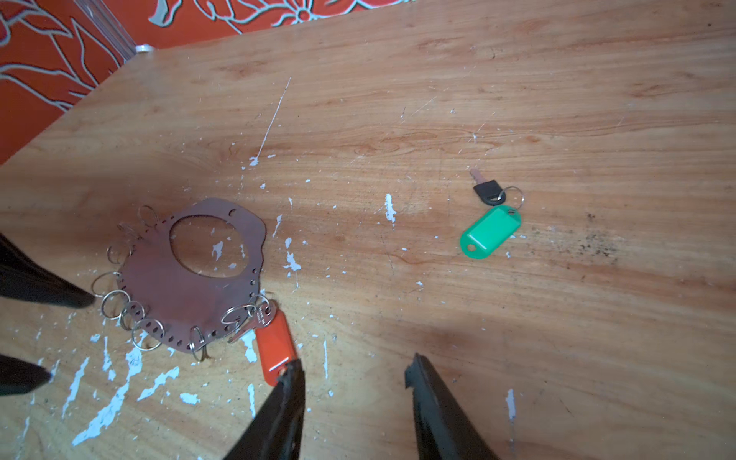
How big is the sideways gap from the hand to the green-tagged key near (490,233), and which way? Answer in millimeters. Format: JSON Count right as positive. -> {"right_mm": 91}
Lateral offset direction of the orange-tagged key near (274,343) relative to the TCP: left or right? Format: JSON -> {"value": "left"}
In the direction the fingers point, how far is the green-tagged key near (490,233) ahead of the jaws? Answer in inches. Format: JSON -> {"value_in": 3.8}
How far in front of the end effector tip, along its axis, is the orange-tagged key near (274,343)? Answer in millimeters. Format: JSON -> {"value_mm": 60}
